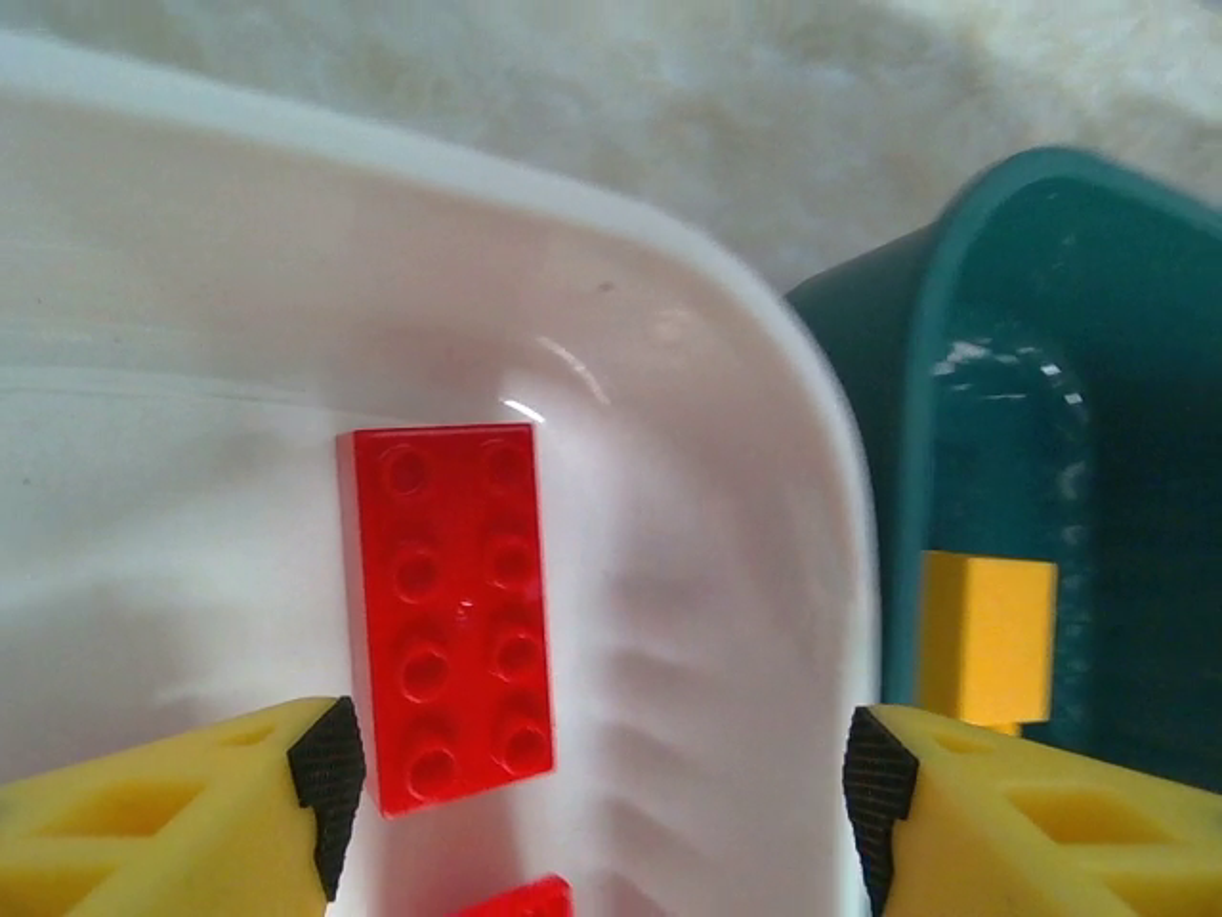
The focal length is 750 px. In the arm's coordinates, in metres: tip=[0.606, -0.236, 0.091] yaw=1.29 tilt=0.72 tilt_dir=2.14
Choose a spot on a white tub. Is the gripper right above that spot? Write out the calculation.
White tub: at (726, 575)
Where the gripper would land: (487, 678)
Gap right in the image ≈ 0.031 m
Gap up in the image ≈ 0.018 m
Image right, in the arm's axes = (cos(yaw), sin(yaw)) = (cos(1.29), sin(1.29)) = (0.277, 0.961)
Image up, in the arm's axes = (-sin(yaw), cos(yaw)) = (-0.961, 0.277)
Move = gap right · image right + gap up · image up = 0.031 · (0.277, 0.961) + 0.018 · (-0.961, 0.277) = (-0.009, 0.035) m
Goal = tip + move = (0.606, -0.236) + (-0.009, 0.035) = (0.597, -0.201) m
Distance to move = √((-0.009)² + 0.035²) = 0.036 m
Lined up (within 0.02 m)? 0.036 ≥ 0.02, so no
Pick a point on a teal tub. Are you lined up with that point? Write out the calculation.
Teal tub: at (917, 383)
Where the gripper would land: (487, 678)
Gap right in the image ≈ 0.050 m
Gap up in the image ≈ 0.049 m
Image right, in the arm's axes = (cos(yaw), sin(yaw)) = (cos(1.29), sin(1.29)) = (0.277, 0.961)
Image up, in the arm's axes = (-sin(yaw), cos(yaw)) = (-0.961, 0.277)
Move = gap right · image right + gap up · image up = 0.050 · (0.277, 0.961) + 0.049 · (-0.961, 0.277) = (-0.033, 0.062) m
Goal = tip + move = (0.606, -0.236) + (-0.033, 0.062) = (0.573, -0.174) m
Distance to move = √((-0.033)² + 0.062²) = 0.070 m
Lined up (within 0.02 m)? 0.070 ≥ 0.02, so no
